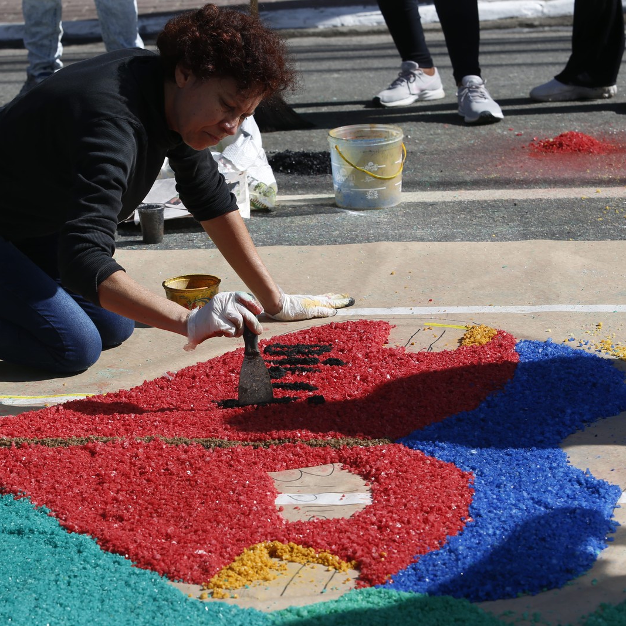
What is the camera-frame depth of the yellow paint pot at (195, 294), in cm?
635.5
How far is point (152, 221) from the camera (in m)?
8.039
